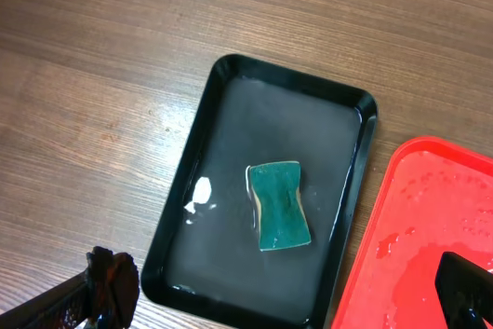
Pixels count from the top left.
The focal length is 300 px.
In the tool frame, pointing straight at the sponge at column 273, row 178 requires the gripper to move down.
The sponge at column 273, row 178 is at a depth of 0.321 metres.
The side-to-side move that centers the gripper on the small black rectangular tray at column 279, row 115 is 0.009 metres left.
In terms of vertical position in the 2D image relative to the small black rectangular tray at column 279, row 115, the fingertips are further down.
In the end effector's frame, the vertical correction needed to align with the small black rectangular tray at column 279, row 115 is 0.036 metres down.
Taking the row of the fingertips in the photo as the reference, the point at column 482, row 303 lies below it.
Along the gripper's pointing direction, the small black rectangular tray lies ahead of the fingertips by 0.277 metres.
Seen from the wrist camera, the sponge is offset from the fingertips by 0.015 metres left.
